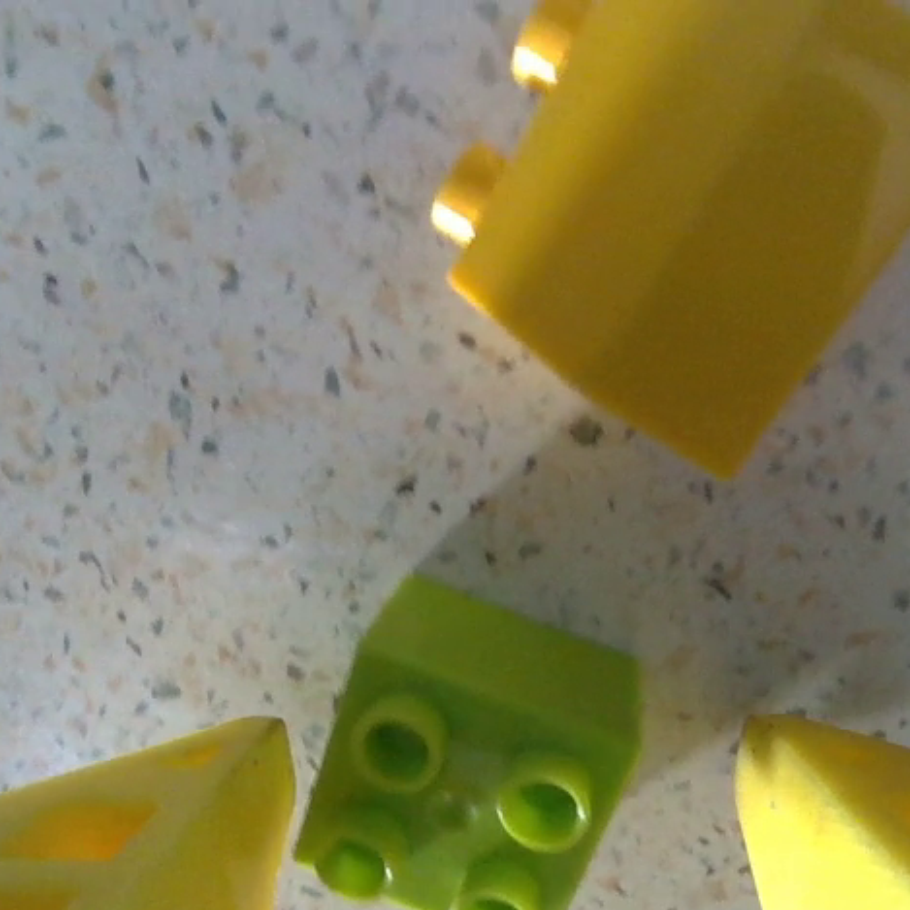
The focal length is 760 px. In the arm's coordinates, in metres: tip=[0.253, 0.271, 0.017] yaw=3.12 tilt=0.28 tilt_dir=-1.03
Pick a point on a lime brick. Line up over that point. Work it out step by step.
Lime brick: at (458, 728)
Going straight down, the gripper lands at: (512, 755)
Error right in the image ~ -0.003 m
Error up in the image ~ 0.011 m
Image right, in the arm's axes = (cos(yaw), sin(yaw)) = (cos(3.12), sin(3.12)) = (-1.000, 0.022)
Image up, in the arm's axes = (-sin(yaw), cos(yaw)) = (-0.022, -1.000)
Move = error right * image right + error up * image up = -0.003 * (-1.000, 0.022) + 0.011 * (-0.022, -1.000) = (0.003, -0.011) m
Target = tip + move = (0.253, 0.271) + (0.003, -0.011) = (0.256, 0.260) m
Distance to move = sqrt(0.003**2 + (-0.011)**2) = 0.011 m
Lined up to begin with (within 0.02 m)? 0.011 < 0.02, so yes
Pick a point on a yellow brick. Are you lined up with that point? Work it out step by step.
Yellow brick: at (732, 212)
Going straight down, the gripper lands at: (512, 755)
Error right in the image ~ 0.020 m
Error up in the image ~ 0.060 m
Image right, in the arm's axes = (cos(yaw), sin(yaw)) = (cos(3.12), sin(3.12)) = (-1.000, 0.022)
Image up, in the arm's axes = (-sin(yaw), cos(yaw)) = (-0.022, -1.000)
Move = error right * image right + error up * image up = 0.020 * (-1.000, 0.022) + 0.060 * (-0.022, -1.000) = (-0.021, -0.060) m
Target = tip + move = (0.253, 0.271) + (-0.021, -0.060) = (0.232, 0.211) m
Distance to move = sqrt((-0.021)**2 + (-0.060)**2) = 0.064 m
Lined up (within 0.02 m)? 0.064 >= 0.02, so no
